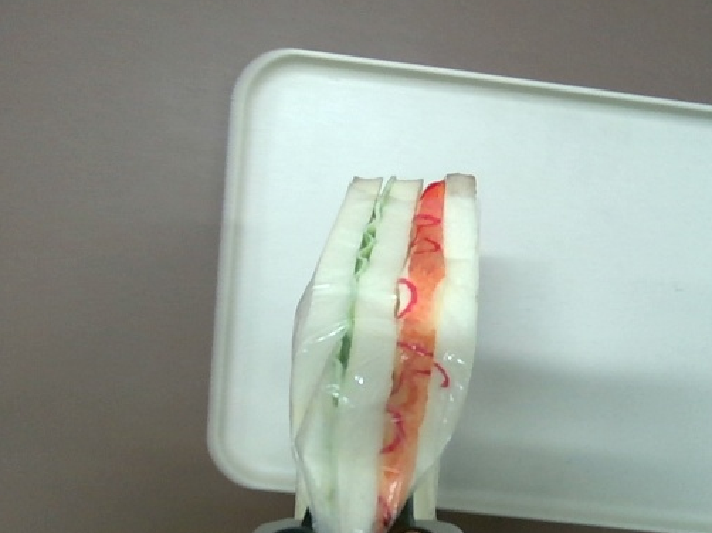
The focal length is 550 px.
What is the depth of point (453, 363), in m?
0.144
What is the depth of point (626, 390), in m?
0.348
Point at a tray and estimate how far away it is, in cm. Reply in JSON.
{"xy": [668, 243], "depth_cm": 33.4}
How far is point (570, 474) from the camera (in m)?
0.356
